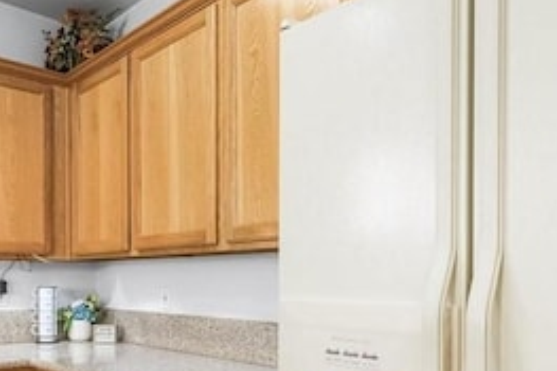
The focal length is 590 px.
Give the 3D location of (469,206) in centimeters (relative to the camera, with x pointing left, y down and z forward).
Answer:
(-30, 4, 97)

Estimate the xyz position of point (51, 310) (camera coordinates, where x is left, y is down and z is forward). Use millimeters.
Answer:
(1163, 644, 2884)

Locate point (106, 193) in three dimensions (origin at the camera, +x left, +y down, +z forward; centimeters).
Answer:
(79, 5, 269)

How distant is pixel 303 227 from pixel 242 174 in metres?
0.84

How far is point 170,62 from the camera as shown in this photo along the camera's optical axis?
2389 millimetres

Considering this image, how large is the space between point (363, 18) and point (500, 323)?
0.61 metres

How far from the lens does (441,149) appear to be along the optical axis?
1.00m

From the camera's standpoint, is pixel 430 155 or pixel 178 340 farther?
pixel 178 340

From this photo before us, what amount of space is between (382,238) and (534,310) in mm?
288

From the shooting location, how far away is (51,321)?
288 centimetres

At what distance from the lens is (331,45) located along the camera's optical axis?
48.1 inches

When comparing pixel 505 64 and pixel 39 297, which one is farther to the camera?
pixel 39 297

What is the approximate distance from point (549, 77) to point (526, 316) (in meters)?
0.34

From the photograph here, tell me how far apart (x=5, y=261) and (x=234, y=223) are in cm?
159

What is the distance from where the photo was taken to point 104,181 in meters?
2.71

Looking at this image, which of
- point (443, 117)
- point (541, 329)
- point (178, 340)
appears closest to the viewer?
point (541, 329)

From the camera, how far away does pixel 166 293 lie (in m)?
2.78

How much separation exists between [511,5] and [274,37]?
1.10 metres

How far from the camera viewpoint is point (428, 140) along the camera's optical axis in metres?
1.03

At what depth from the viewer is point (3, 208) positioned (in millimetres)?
2749

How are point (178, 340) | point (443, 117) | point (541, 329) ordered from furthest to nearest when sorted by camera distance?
point (178, 340) → point (443, 117) → point (541, 329)

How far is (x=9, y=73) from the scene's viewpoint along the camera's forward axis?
285cm
